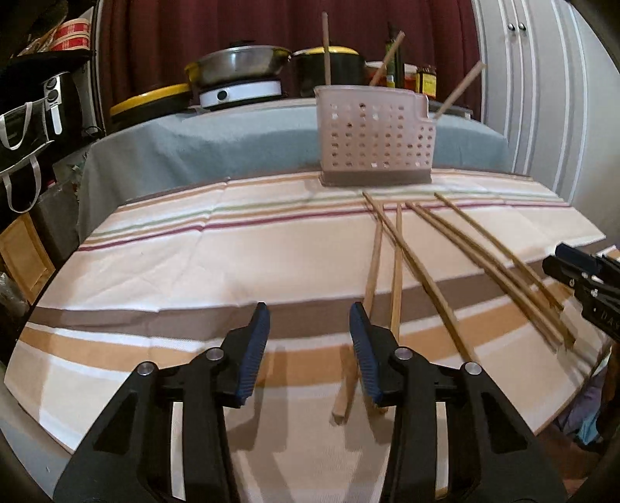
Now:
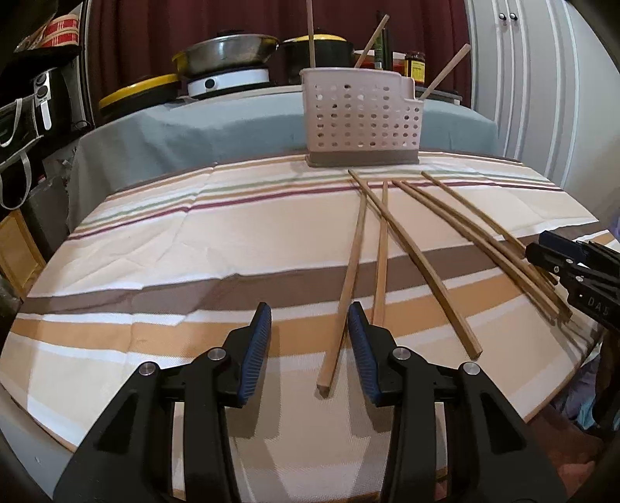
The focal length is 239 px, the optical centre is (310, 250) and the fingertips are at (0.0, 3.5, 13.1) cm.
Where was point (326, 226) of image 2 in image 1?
[341, 253]
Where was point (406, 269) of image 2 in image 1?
[419, 300]
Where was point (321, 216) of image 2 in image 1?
[337, 242]
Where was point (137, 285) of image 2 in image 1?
[153, 307]
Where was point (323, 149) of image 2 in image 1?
[337, 169]
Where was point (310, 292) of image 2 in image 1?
[325, 322]
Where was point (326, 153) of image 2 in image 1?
[340, 173]
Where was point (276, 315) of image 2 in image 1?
[291, 344]
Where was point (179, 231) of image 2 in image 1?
[194, 252]
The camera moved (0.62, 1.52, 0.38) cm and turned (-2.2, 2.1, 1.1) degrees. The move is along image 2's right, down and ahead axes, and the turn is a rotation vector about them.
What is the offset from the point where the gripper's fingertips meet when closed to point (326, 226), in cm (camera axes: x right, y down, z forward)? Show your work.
Match in image 1: (341, 253)
Lens distortion: small
Corrected for the turn = (341, 253) rotated by (2.2, -2.1, -1.1) degrees = (332, 243)
Parallax in y = 243 - 226 = 17 px
Pixels from centre = 243 - 250 = -7 px
Depth = (focal length * move down - pixels from centre * move ahead) / parallax = (239 * 1.52 - (-7) * 0.38) / 17 = (363.28 - (-2.66)) / 17 = 365.94 / 17 = 21.5 cm
Right of the camera = (x - centre x) * depth / focal length = (326 - 310) * 21.5 / 239 = 1.4 cm
Down from the camera = (y - centre y) * depth / focal length = (226 - 250) * 21.5 / 239 = -2.2 cm
Offset = (right, down, depth) - fingertips = (1.4, -2.2, 21.5) - (0.0, 3.5, 13.1) = (1.4, -5.7, 8.4) cm
Would closing now pinch that exact spot? no
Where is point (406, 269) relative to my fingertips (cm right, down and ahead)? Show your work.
Match in image 1: (419, 300)
Lens distortion: too large to triangulate
Depth by eye: about 16.2 cm
Right of the camera: about 6.9 cm
Down from the camera: about 1.4 cm
Offset = (right, down, depth) - fingertips = (6.9, 1.4, 16.2) - (0.0, 3.5, 13.1) = (6.9, -2.1, 3.1) cm
Would closing now pinch that exact spot? no
